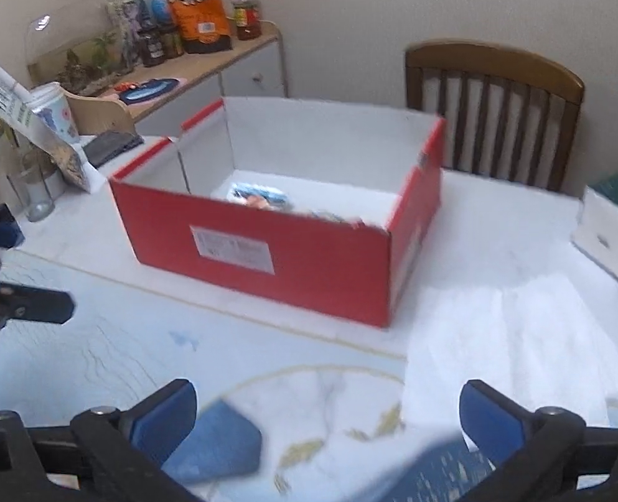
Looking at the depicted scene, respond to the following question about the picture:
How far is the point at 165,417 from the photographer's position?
0.343 ft

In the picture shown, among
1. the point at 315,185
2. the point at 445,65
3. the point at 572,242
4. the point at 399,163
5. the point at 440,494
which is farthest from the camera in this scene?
the point at 445,65

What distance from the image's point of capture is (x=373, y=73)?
3.840 ft

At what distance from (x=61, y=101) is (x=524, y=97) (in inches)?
39.93

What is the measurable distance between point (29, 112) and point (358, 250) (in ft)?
1.778

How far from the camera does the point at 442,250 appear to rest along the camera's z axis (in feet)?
1.499

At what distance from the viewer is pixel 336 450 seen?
303mm

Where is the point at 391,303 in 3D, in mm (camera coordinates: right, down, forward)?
(67, 42, 370)

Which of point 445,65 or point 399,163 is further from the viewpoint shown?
point 445,65

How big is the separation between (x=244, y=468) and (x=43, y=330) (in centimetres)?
27.4

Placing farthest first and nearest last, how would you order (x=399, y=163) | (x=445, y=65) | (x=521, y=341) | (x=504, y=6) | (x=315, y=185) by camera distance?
(x=445, y=65) > (x=504, y=6) > (x=315, y=185) > (x=399, y=163) > (x=521, y=341)

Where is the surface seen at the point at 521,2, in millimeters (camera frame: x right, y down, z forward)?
(484, -589, 887)

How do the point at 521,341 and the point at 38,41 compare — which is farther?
the point at 38,41

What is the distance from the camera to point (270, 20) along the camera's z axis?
1182 millimetres

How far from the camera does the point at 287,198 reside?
553 mm

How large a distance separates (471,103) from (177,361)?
1008 mm

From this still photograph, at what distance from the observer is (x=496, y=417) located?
0.337 feet

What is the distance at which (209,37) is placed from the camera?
106.0 cm

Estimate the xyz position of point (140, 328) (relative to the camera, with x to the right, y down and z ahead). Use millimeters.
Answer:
(-159, 71, 413)

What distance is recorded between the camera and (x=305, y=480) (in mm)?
286

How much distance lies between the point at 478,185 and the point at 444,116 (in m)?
0.677

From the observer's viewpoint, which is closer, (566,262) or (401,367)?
(401,367)

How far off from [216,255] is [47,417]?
8.43 inches
